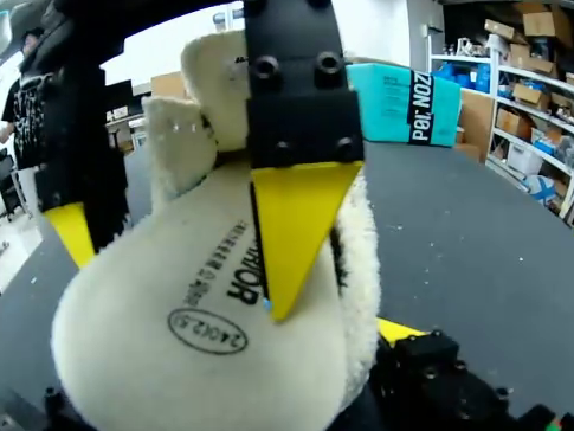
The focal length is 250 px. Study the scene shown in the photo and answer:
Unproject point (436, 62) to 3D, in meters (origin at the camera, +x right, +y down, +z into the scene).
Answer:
(2.206, -2.260, 2.639)

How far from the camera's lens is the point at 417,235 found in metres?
0.175

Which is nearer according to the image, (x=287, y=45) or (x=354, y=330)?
(x=287, y=45)

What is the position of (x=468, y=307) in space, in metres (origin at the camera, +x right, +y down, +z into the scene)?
(0.108, 0.052, 0.110)

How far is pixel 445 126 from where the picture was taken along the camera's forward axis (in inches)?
16.38

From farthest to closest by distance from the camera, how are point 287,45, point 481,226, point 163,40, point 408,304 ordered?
point 163,40, point 481,226, point 408,304, point 287,45

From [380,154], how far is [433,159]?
10.1 centimetres

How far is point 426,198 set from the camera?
230 millimetres

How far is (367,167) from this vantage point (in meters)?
0.301

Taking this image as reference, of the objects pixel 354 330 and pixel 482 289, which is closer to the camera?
pixel 354 330

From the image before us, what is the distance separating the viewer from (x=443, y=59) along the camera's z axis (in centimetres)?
242.9

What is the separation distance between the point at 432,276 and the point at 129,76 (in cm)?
349.1

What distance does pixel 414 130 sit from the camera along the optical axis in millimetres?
416

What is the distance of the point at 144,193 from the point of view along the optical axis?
25.4cm

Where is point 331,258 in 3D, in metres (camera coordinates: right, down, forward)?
(0.014, 0.013, 0.074)

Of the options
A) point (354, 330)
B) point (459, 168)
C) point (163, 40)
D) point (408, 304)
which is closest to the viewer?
point (354, 330)

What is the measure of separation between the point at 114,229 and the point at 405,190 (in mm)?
258

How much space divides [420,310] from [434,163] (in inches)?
11.87

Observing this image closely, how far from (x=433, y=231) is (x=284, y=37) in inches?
7.41

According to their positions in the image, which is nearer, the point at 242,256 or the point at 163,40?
the point at 242,256

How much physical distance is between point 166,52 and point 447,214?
3.335 metres

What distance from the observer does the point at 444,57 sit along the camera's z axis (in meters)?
2.351

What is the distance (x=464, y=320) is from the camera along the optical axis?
0.338ft
